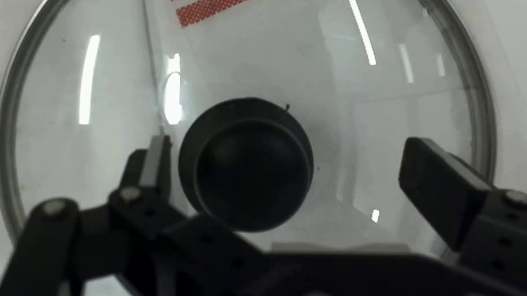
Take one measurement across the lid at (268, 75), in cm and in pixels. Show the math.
Real size ≈ 24.4 cm
Endpoints: (10, 61), (486, 87)
Size in the image = √((486 - 10)² + (87 - 61)²) = 477 px
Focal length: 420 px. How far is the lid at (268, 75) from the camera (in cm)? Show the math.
Distance from the camera = focal length × real size / size in the image = 420 × 24.4 / 477 = 21.5 cm
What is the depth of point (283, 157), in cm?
17.1
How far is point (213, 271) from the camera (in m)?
0.082
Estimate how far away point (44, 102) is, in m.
0.221
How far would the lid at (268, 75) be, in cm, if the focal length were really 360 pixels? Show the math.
Distance from the camera = focal length × real size / size in the image = 360 × 24.4 / 477 = 18.4 cm
